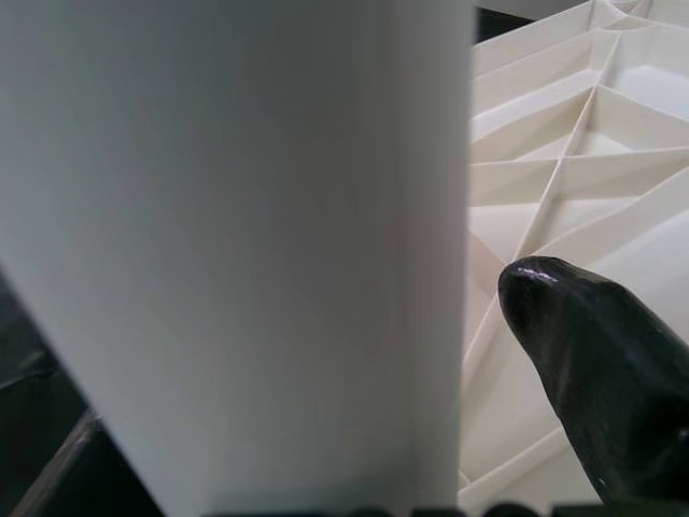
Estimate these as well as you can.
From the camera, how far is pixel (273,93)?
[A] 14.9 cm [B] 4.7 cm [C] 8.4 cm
[B] 4.7 cm
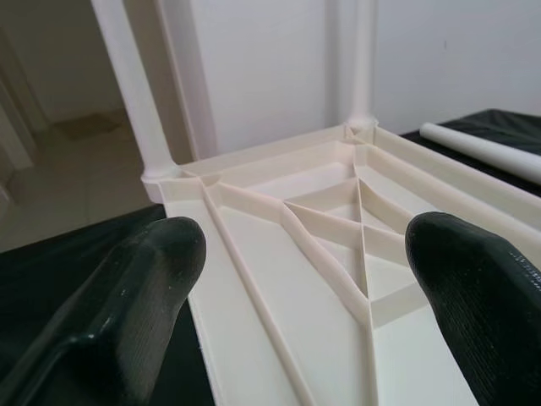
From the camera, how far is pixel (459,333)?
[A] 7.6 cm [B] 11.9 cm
[A] 7.6 cm
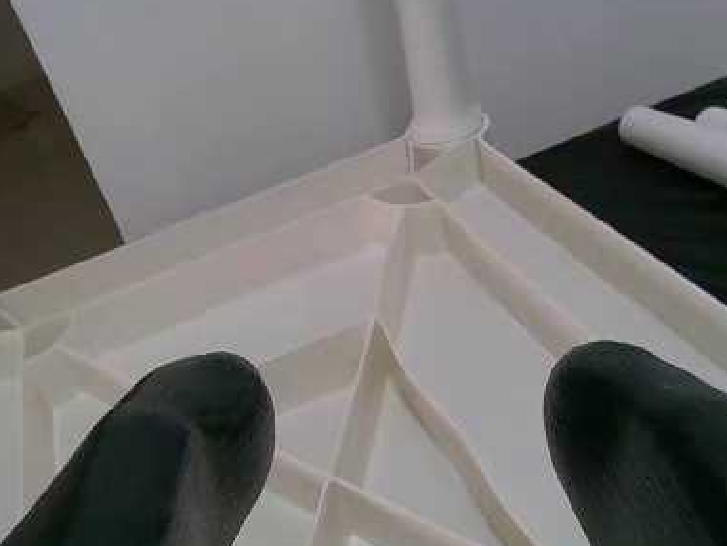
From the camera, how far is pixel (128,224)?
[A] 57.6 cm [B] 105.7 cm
[A] 57.6 cm
